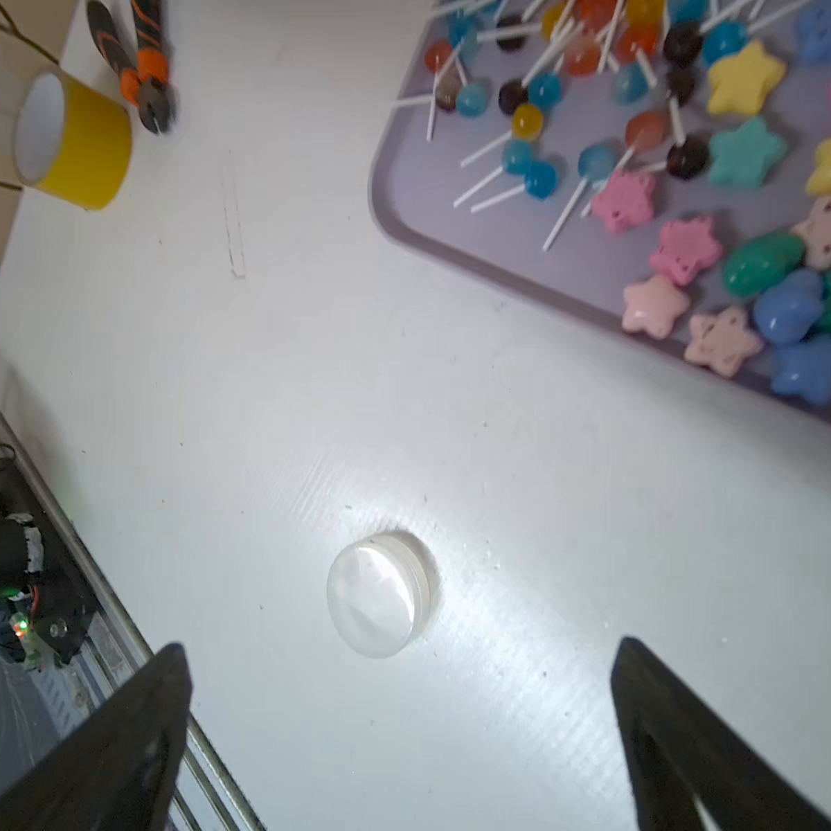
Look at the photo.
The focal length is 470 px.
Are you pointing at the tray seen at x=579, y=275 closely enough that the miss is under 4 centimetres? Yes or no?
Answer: no
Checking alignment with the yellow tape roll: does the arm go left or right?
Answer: left
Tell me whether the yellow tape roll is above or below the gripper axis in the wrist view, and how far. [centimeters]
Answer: 10.3 centimetres up
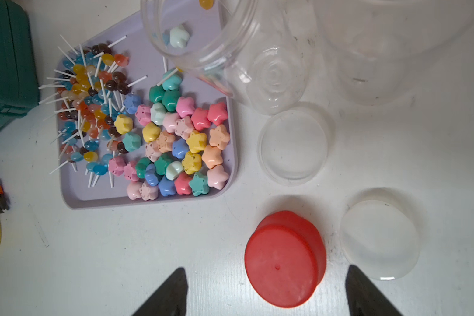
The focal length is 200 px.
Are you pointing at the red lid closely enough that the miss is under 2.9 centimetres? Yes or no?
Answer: no
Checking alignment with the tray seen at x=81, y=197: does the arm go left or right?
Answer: left
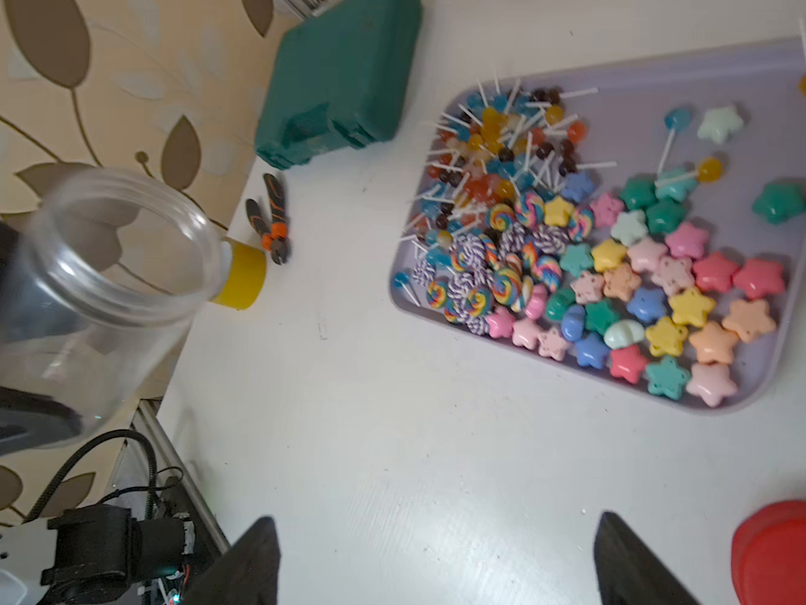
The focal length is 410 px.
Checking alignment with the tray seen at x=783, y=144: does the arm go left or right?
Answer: right
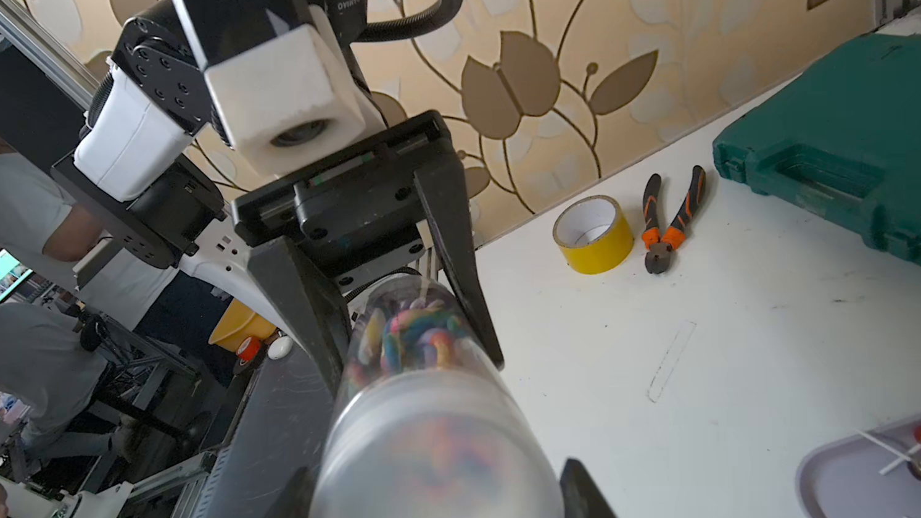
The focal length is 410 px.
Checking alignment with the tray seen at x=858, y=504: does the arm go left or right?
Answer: right
